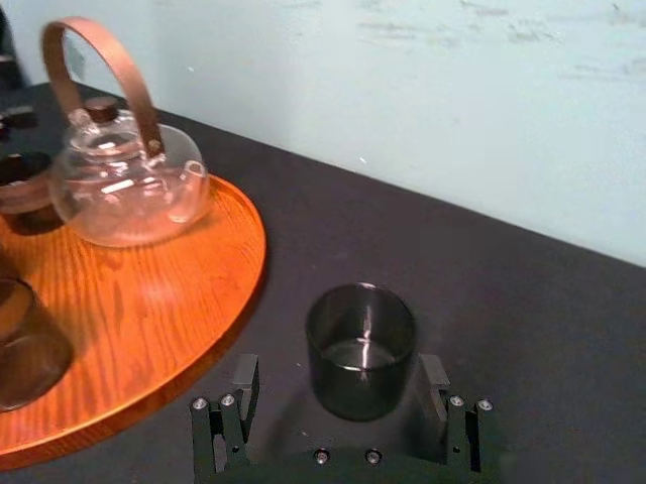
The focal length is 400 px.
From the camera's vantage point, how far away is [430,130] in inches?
15.87

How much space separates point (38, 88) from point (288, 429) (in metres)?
0.852

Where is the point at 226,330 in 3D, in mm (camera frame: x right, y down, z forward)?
(-71, 59, 284)

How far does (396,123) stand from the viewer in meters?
0.421

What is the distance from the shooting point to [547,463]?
0.226m

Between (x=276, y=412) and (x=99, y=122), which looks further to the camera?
(x=99, y=122)

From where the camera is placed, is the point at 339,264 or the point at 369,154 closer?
the point at 339,264

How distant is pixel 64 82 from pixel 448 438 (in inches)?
16.54

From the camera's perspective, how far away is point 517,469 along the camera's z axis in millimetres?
225

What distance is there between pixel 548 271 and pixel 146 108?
362mm

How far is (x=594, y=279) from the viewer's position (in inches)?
13.24

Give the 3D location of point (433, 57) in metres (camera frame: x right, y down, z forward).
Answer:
(0.099, -0.174, 0.361)

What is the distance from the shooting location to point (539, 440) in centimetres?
23.6

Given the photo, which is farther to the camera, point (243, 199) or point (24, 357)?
point (243, 199)

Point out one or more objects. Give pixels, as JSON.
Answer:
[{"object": "glass", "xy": [361, 347]}]

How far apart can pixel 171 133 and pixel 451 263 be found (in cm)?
29.8

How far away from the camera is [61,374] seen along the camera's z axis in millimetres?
271

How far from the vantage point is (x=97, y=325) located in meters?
0.307
